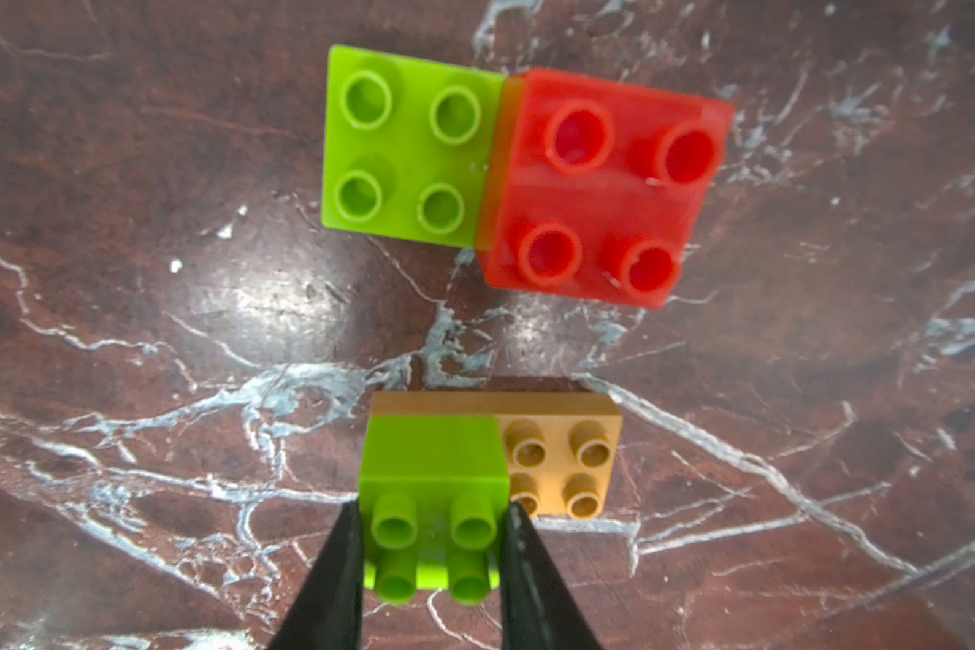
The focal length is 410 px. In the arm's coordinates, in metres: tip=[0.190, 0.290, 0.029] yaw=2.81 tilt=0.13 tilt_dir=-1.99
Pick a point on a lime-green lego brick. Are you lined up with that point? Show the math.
Lime-green lego brick: pixel (433, 454)
Where the gripper would land: (431, 522)
Offset right in the image ≈ 0.000 m
Offset up in the image ≈ 0.017 m
Image right, in the arm's axes = (cos(yaw), sin(yaw)) = (cos(2.81), sin(2.81)) = (-0.946, 0.326)
Image up, in the arm's axes = (-sin(yaw), cos(yaw)) = (-0.326, -0.946)
Move = offset right * image right + offset up * image up = 0.000 * (-0.946, 0.326) + 0.017 * (-0.326, -0.946) = (-0.006, -0.016) m
Goal = tip + move = (0.190, 0.290) + (-0.006, -0.016) = (0.184, 0.274) m
Distance to move = sqrt((-0.006)^2 + (-0.016)^2) = 0.017 m
Lined up (within 0.02 m)? 0.017 < 0.02, so yes
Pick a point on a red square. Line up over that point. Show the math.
Red square: pixel (609, 179)
Where the gripper would land: (431, 522)
Offset right in the image ≈ 0.027 m
Offset up in the image ≈ 0.073 m
Image right, in the arm's axes = (cos(yaw), sin(yaw)) = (cos(2.81), sin(2.81)) = (-0.946, 0.326)
Image up, in the arm's axes = (-sin(yaw), cos(yaw)) = (-0.326, -0.946)
Move = offset right * image right + offset up * image up = 0.027 * (-0.946, 0.326) + 0.073 * (-0.326, -0.946) = (-0.049, -0.060) m
Goal = tip + move = (0.190, 0.290) + (-0.049, -0.060) = (0.141, 0.230) m
Distance to move = sqrt((-0.049)^2 + (-0.060)^2) = 0.077 m
Lined up already (within 0.02 m)? 0.077 >= 0.02, so no
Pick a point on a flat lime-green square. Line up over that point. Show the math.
Flat lime-green square: pixel (407, 143)
Where the gripper would land: (431, 522)
Offset right in the image ≈ -0.004 m
Offset up in the image ≈ 0.077 m
Image right, in the arm's axes = (cos(yaw), sin(yaw)) = (cos(2.81), sin(2.81)) = (-0.946, 0.326)
Image up, in the arm's axes = (-sin(yaw), cos(yaw)) = (-0.326, -0.946)
Move = offset right * image right + offset up * image up = -0.004 * (-0.946, 0.326) + 0.077 * (-0.326, -0.946) = (-0.021, -0.074) m
Goal = tip + move = (0.190, 0.290) + (-0.021, -0.074) = (0.169, 0.216) m
Distance to move = sqrt((-0.021)^2 + (-0.074)^2) = 0.077 m
Lined up already (within 0.02 m)? 0.077 >= 0.02, so no
